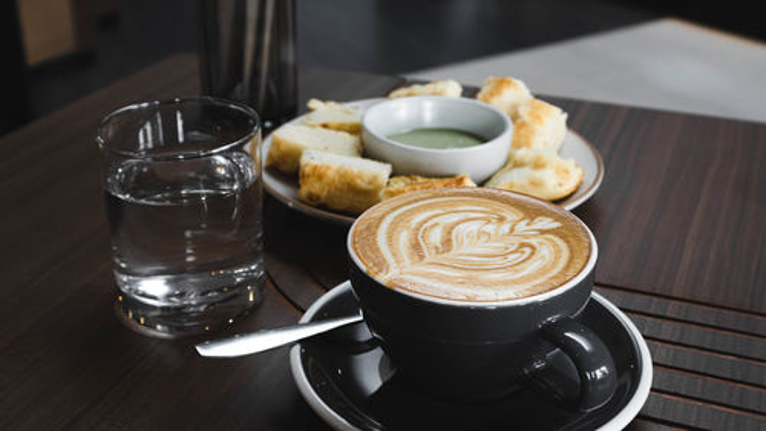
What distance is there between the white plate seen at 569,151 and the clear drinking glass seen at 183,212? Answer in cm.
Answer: Looks like 28.4 centimeters.
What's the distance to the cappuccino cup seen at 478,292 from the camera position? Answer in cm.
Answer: I'd estimate 49.6 centimeters.
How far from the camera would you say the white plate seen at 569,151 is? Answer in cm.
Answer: 76.1 centimeters.
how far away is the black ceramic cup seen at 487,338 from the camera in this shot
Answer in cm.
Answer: That's 49.3 centimeters.
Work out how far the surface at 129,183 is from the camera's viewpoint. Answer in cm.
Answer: Close to 57.5 centimeters.
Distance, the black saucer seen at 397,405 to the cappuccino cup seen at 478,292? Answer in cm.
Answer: 6.3 centimeters or so.
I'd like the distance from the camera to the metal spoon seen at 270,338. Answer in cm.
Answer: About 52.4 centimeters from the camera.
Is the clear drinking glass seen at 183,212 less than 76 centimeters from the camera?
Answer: Yes.
